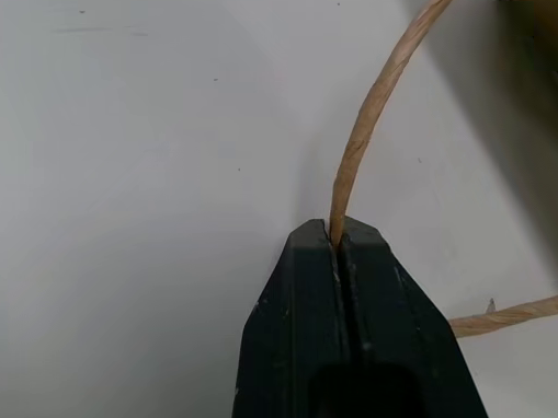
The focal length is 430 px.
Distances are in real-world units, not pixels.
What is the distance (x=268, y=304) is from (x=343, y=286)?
13 mm

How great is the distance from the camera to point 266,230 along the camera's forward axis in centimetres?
9.9

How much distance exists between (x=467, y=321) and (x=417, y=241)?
2.0 cm

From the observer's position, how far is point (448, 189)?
4.43 inches

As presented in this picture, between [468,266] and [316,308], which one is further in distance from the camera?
[468,266]

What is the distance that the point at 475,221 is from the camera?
0.112 metres

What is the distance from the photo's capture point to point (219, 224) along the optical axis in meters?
0.097

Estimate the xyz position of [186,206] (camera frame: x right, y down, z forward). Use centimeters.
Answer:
(-2.0, -0.1, 9.7)

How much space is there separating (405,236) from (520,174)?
0.161ft

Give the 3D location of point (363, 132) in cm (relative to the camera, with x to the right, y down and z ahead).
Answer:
(2.0, -1.8, 10.4)

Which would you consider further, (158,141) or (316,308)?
(158,141)

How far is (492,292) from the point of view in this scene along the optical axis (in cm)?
10.3

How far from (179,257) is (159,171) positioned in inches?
0.81

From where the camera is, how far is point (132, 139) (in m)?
0.099

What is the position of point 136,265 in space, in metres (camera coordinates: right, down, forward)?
(-0.029, 0.012, 0.091)

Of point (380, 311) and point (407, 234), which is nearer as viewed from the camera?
point (380, 311)

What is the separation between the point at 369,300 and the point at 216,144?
5.5 centimetres

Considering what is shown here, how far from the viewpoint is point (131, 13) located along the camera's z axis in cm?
11.0

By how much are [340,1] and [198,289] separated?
0.309 feet

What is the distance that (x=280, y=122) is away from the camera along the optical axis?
0.109 meters

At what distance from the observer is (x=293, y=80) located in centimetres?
11.3
